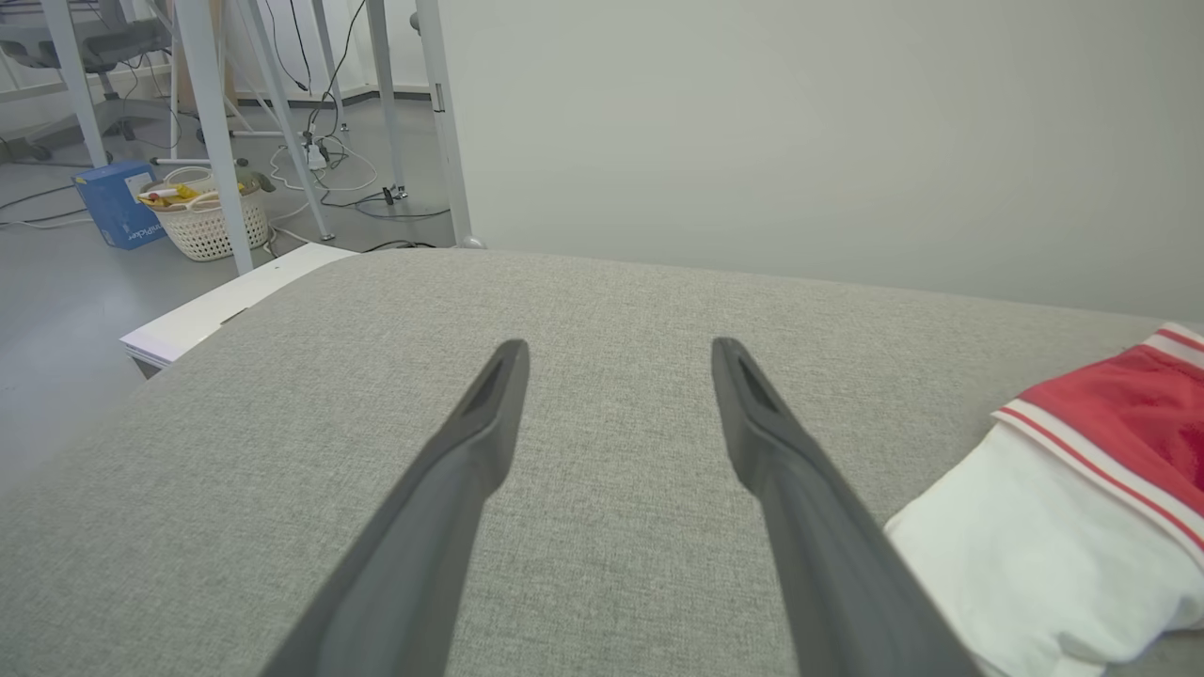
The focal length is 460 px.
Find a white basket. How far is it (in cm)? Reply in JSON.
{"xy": [201, 217], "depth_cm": 106.2}
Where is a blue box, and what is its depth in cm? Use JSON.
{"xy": [118, 201], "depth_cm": 111.9}
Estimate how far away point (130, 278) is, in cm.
108.9
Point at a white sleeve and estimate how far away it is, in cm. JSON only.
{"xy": [1024, 556], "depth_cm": 17.5}
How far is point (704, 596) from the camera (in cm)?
16.7
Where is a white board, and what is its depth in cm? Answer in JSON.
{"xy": [226, 301], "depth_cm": 67.6}
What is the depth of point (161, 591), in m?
0.166
